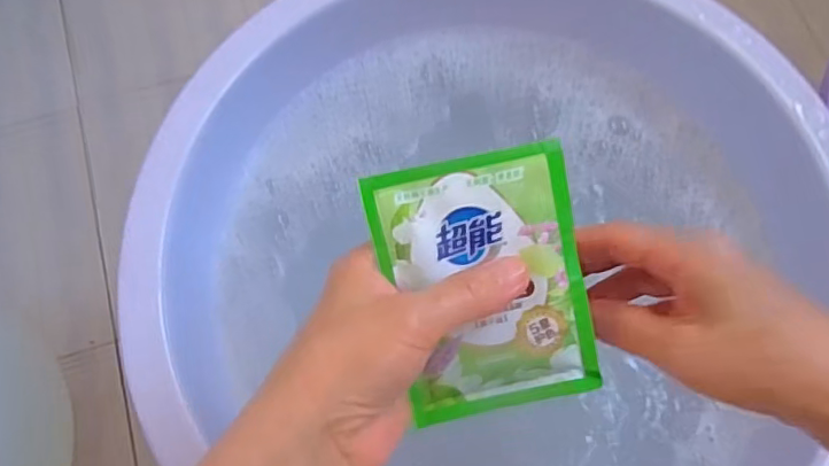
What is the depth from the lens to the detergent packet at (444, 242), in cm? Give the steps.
Edges: (458, 159), (508, 407)
True span across the line of sight ≈ 10.1 cm
Apparent span = sqrt((508 - 458)^2 + (407 - 159)^2) = 253 px
Focal length ≈ 670 px
Distance from the camera = focal length * true span / apparent span = 670 * 10.1 / 253 = 26.7 cm
